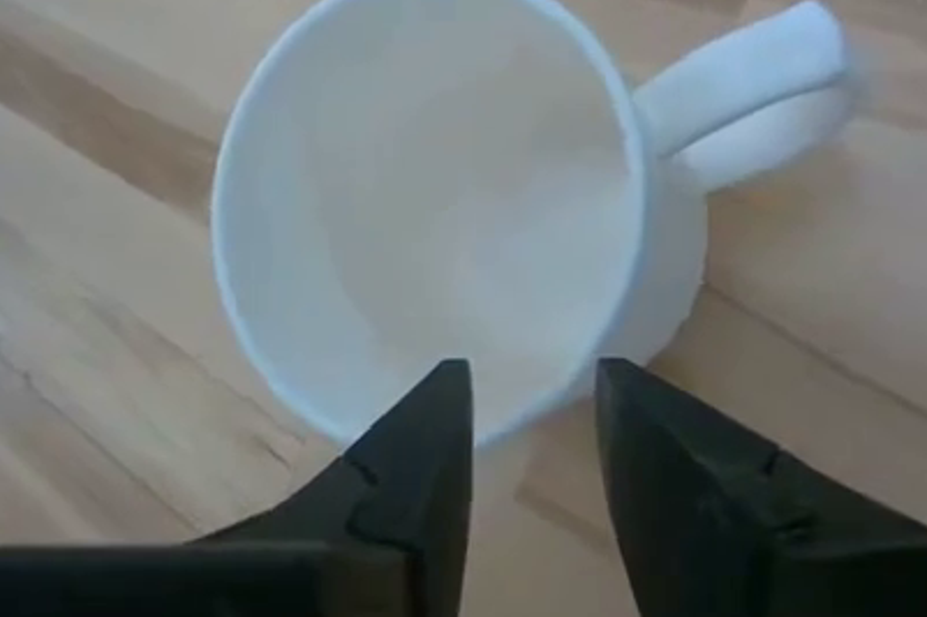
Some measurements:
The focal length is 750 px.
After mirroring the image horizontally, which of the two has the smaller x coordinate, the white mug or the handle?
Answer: The handle.
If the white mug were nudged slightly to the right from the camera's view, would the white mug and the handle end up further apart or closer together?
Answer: Closer together.
